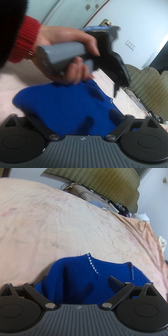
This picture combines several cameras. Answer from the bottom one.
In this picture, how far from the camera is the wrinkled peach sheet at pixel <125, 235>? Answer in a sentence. Looking through the camera, the wrinkled peach sheet at pixel <125, 235> is about 516 millimeters away.
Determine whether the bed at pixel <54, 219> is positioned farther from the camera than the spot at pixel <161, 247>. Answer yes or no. no
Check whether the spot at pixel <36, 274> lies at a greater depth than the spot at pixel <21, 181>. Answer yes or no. no
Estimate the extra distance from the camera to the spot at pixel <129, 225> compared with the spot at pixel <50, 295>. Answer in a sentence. The distance from the camera to the spot at pixel <129, 225> minus the distance to the spot at pixel <50, 295> comes out to 537 millimeters.
